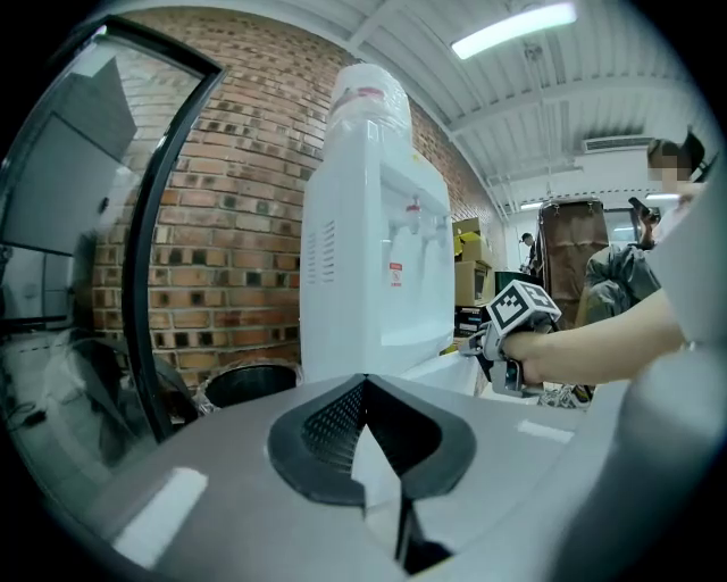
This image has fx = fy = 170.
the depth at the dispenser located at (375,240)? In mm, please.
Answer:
about 234 mm
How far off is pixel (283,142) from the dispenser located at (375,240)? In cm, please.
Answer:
about 66.5 cm
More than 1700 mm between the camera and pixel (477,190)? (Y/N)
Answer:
Y
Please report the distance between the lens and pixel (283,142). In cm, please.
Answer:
about 51.0 cm
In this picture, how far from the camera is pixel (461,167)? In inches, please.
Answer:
about 73.9 in
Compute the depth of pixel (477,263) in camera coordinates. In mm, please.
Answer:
about 798 mm
